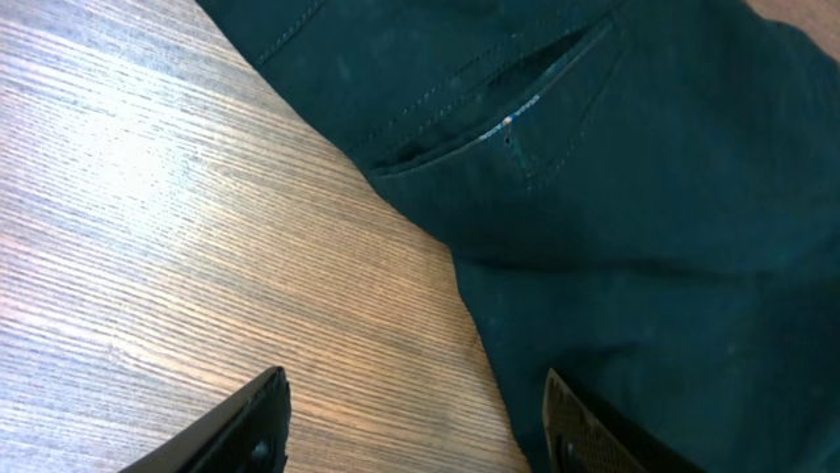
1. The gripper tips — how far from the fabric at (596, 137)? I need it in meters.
0.117
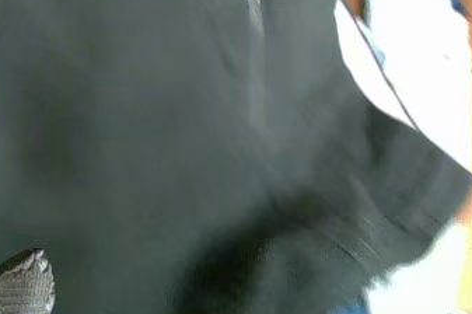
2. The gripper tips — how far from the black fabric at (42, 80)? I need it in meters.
0.147
